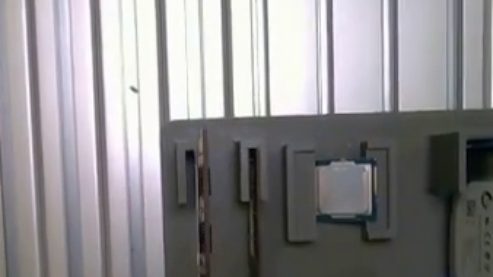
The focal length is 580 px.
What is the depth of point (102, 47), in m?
0.354
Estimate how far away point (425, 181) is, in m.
0.348
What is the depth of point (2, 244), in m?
0.364
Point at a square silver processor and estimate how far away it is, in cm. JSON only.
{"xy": [343, 181], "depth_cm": 34.2}
